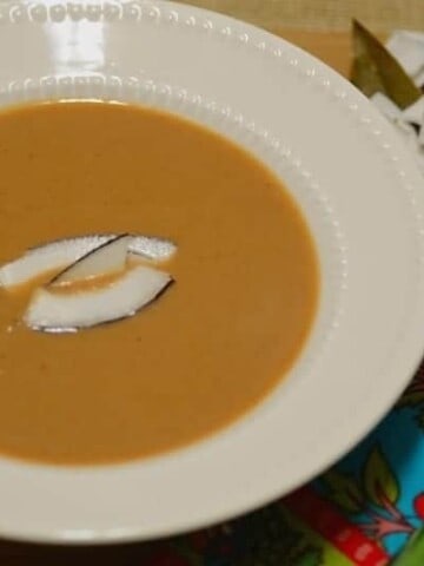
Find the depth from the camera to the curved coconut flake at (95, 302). About 582 millimetres.
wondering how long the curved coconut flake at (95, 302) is About 48 millimetres.
